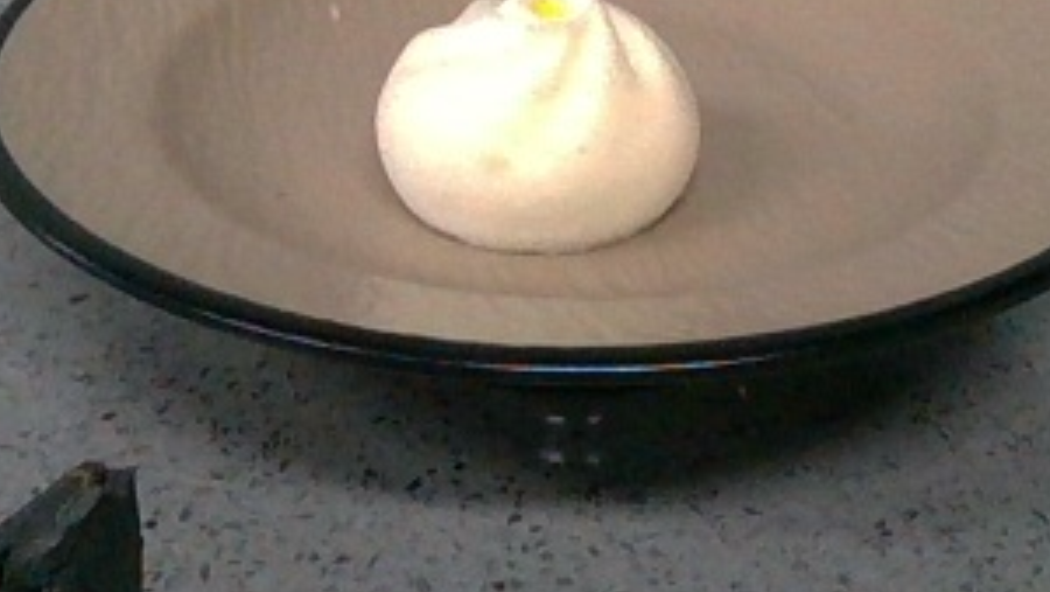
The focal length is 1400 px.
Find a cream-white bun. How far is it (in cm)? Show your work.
Pixel: (540, 117)
Edge pixels: (376, 119), (698, 119)
Size in the image = 698 - 376 = 322 px
Actual size ~ 5.7 cm
Depth = focal length * actual size / size in the image = 1400 * 5.7 / 322 = 24.8 cm
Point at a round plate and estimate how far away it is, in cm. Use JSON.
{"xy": [946, 117], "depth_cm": 27.5}
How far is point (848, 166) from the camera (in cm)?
27.4
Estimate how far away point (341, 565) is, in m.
0.21
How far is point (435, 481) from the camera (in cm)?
22.8
